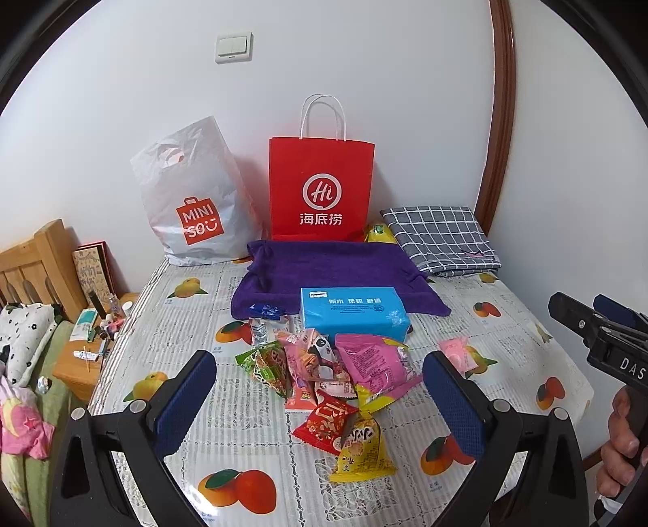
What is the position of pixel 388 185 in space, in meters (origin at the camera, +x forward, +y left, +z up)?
(0.641, -0.193, 0.269)

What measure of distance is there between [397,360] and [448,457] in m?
0.14

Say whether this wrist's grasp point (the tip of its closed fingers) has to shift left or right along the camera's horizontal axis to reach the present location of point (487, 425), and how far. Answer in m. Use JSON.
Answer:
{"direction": "right", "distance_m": 0.052}

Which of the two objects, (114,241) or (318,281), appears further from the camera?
(114,241)

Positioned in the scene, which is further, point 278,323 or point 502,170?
point 502,170

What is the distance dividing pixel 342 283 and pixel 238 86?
0.52 m

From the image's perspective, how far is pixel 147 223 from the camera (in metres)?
0.58

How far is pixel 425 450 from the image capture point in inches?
8.86

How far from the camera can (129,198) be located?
0.52 m

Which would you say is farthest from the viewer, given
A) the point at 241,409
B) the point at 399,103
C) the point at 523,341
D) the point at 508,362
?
the point at 399,103

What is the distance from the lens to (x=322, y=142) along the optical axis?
1.486 feet

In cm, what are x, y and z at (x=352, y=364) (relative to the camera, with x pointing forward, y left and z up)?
(29.2, -4.1, -10.1)

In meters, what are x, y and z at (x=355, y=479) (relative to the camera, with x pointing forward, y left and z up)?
(0.194, -0.038, -0.203)

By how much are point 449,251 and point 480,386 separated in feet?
1.29

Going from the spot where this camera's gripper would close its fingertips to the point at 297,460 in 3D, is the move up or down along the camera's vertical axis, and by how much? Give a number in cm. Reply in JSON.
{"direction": "down", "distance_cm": 15.7}

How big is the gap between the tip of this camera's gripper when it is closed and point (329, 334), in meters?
0.20

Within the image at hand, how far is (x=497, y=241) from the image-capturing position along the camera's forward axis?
26.77 inches

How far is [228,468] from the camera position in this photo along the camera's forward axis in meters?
0.20

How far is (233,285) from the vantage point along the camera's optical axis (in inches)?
18.57

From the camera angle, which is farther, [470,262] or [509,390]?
[470,262]

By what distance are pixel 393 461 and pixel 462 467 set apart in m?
0.09

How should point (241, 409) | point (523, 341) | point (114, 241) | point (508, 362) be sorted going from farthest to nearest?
point (114, 241) → point (523, 341) → point (508, 362) → point (241, 409)

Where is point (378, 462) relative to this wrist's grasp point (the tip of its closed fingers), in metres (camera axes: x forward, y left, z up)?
(0.062, -0.059, -0.142)

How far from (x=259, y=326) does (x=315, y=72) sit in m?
0.57

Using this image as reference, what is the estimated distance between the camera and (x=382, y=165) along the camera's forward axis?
23.88 inches

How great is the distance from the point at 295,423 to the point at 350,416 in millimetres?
64

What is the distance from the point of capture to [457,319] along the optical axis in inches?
16.66
